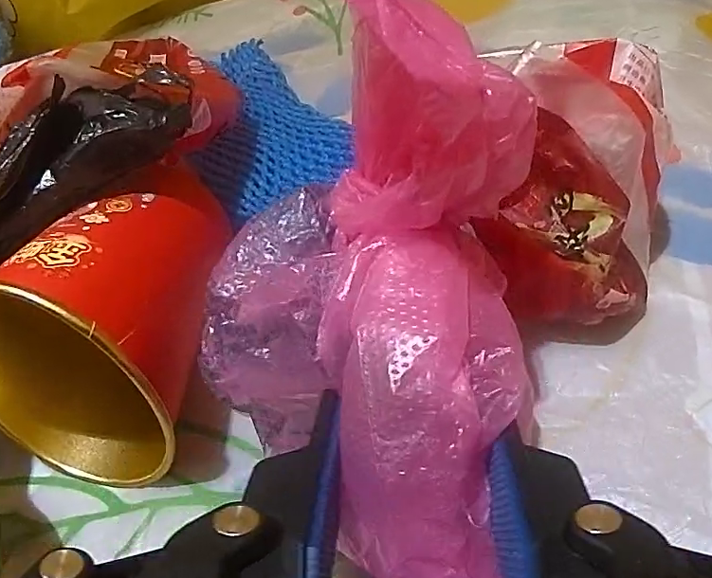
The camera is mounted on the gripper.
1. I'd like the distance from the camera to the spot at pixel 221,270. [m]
0.13 m
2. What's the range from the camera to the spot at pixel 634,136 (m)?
0.14 m
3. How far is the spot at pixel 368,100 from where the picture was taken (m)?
0.11 m
